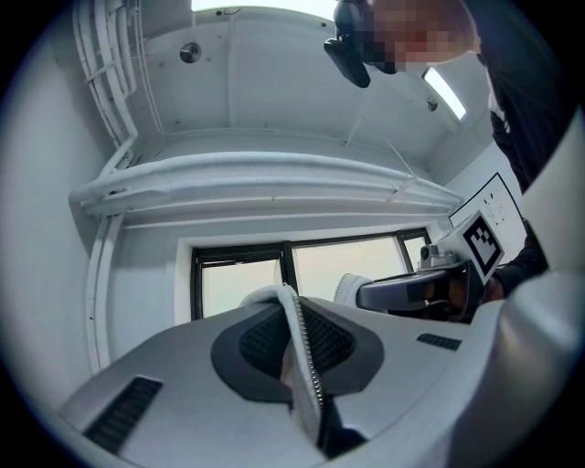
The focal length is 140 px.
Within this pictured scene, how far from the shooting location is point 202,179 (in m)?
0.784

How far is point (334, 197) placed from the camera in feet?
3.782

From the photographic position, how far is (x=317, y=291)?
4.193ft

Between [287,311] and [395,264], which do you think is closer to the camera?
[287,311]

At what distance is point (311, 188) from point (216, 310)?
134.5cm

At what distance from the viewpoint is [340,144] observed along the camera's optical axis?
1753 millimetres

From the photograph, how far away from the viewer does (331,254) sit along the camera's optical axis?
1.476 meters

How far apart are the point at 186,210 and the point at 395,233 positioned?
2.555 meters

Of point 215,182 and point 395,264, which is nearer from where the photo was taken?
point 215,182

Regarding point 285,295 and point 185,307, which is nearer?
point 285,295

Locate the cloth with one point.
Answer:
(295, 314)

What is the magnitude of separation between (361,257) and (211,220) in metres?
1.624

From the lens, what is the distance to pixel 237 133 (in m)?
1.421

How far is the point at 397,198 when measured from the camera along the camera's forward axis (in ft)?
4.167

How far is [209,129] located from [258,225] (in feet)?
4.542

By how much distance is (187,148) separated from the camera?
4.001 ft

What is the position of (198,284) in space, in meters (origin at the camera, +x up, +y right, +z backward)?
(-0.484, -0.863, -1.086)

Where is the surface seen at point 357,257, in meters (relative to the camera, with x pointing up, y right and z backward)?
(-0.293, 0.773, -1.520)
